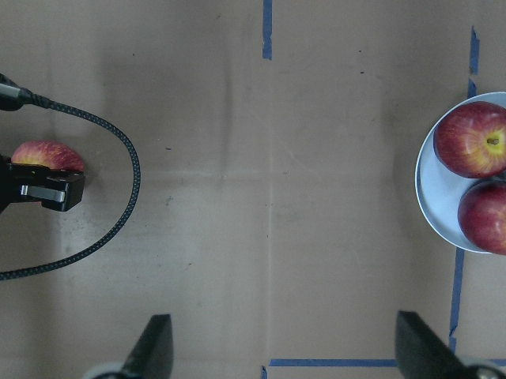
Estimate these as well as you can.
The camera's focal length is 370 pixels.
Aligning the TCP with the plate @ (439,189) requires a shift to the right.
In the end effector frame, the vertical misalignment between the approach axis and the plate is 3.2 cm up.
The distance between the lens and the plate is 42.5 cm.
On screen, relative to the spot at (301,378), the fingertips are higher.
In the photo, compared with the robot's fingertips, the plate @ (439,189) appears higher.
